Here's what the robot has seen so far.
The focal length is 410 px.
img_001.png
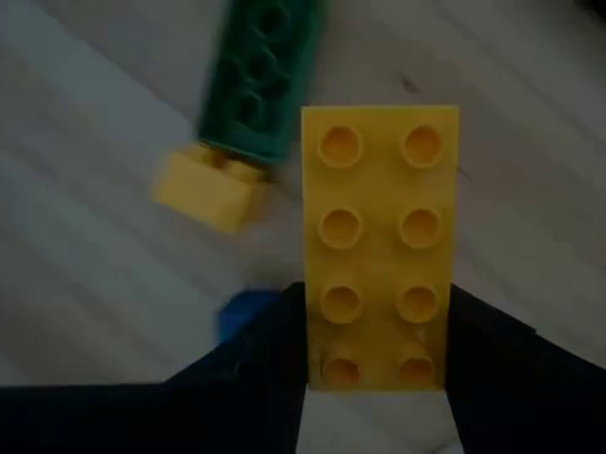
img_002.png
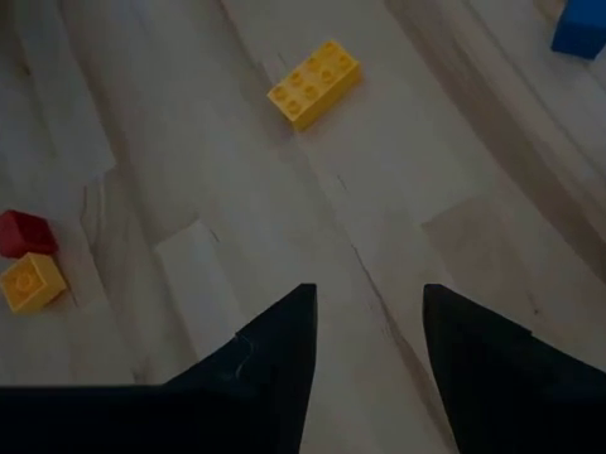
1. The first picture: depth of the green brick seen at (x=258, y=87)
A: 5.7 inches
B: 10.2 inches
A
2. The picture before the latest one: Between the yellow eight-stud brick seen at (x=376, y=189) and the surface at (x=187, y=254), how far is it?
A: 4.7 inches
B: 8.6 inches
A
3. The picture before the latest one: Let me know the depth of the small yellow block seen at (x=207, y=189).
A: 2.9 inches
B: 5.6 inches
B
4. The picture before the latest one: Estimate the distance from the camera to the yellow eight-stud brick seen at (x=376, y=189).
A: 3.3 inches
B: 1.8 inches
A
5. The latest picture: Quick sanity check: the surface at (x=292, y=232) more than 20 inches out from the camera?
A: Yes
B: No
B
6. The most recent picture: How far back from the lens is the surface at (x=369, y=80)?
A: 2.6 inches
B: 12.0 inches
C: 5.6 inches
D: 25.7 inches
B
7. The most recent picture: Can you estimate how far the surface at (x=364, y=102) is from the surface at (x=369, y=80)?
0.7 inches
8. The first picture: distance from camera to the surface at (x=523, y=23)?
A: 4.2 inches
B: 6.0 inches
B
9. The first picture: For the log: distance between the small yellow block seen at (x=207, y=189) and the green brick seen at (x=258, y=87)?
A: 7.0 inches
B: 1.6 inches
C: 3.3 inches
B
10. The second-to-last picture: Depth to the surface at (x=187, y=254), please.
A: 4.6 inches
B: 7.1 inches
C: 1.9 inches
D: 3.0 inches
B
